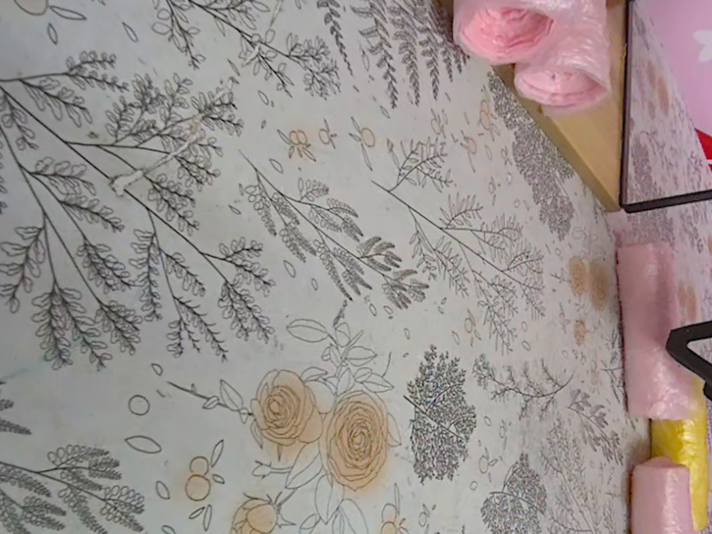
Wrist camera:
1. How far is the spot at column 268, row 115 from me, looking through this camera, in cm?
27.0 cm
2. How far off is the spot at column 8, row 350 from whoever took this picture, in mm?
199 mm
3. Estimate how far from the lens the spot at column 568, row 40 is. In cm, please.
35.6 cm
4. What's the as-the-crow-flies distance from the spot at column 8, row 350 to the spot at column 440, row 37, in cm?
25.2 cm
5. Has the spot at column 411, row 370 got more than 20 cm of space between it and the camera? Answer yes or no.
Yes
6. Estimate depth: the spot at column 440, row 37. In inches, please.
14.3 in
